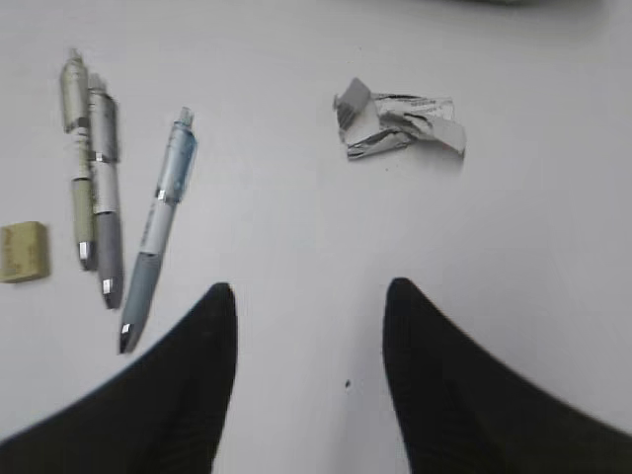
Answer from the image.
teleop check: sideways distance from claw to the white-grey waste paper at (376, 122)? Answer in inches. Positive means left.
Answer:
-1.6
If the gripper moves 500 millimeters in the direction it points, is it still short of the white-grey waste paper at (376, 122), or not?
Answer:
no
